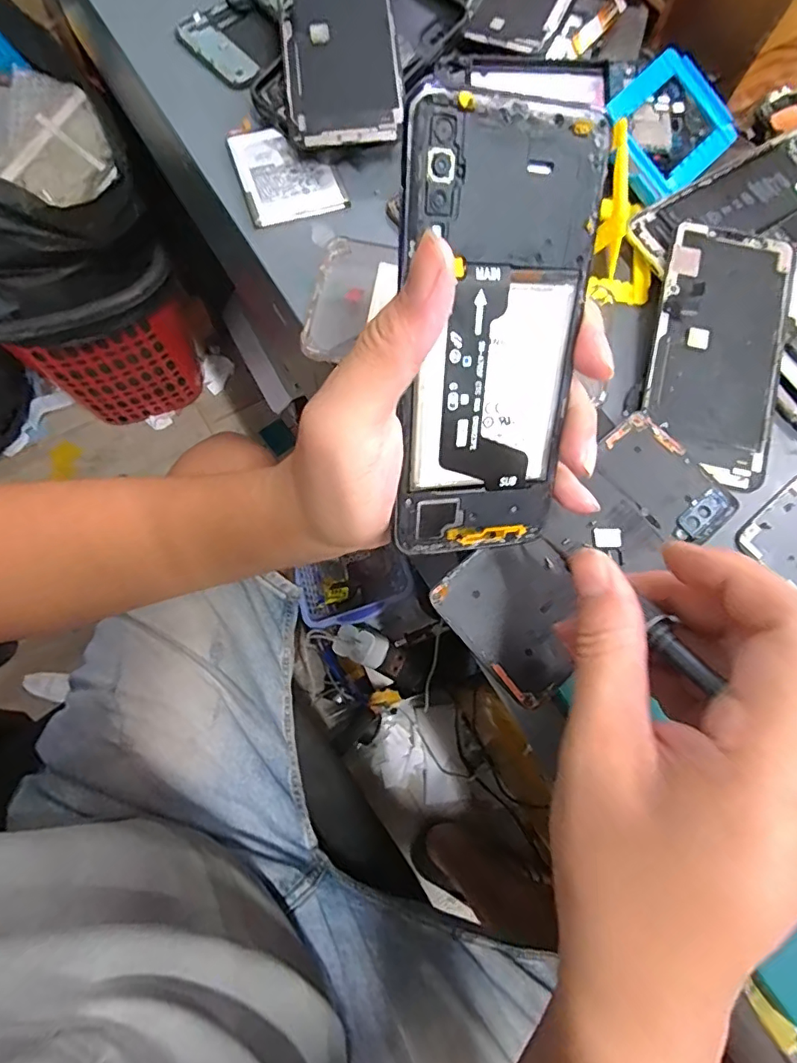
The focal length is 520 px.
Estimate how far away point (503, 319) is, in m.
0.200
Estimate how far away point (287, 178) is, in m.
0.333
